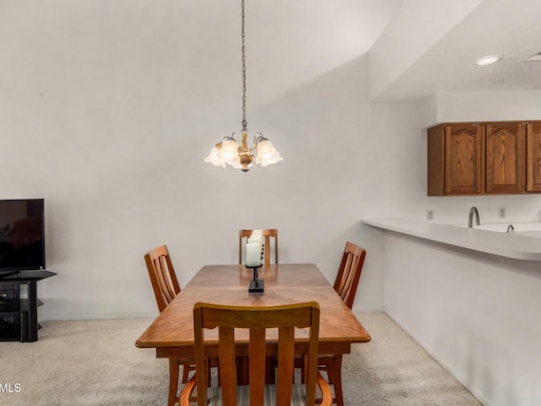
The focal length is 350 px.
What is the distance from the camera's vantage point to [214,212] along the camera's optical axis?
3.76 meters

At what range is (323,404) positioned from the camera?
141 centimetres

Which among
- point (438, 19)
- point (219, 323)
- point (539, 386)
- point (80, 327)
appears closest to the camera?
point (219, 323)

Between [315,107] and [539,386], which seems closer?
[539,386]

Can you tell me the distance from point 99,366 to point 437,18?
3.49 metres

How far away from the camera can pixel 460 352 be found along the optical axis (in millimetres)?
2445

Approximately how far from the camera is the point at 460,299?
2439 millimetres

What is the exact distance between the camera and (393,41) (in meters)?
3.13

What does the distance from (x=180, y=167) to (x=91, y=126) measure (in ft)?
3.37

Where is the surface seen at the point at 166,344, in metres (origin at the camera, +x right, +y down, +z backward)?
(-0.41, 0.55, -1.35)

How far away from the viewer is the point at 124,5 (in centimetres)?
364

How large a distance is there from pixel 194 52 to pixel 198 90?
0.41 m

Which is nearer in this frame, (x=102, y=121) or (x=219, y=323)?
(x=219, y=323)

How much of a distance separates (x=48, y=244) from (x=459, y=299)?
3868mm

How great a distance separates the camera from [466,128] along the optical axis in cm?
357

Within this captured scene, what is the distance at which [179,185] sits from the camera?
373 centimetres

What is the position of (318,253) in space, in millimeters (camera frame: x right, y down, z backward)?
(528, 552, -3839)

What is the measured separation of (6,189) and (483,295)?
4.41 meters

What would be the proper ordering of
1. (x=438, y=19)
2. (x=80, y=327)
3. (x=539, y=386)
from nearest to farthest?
(x=539, y=386)
(x=438, y=19)
(x=80, y=327)

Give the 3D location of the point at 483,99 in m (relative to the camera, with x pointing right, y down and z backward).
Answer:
(2.15, -1.05, -3.61)

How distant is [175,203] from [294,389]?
2.59m

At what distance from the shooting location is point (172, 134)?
371 centimetres
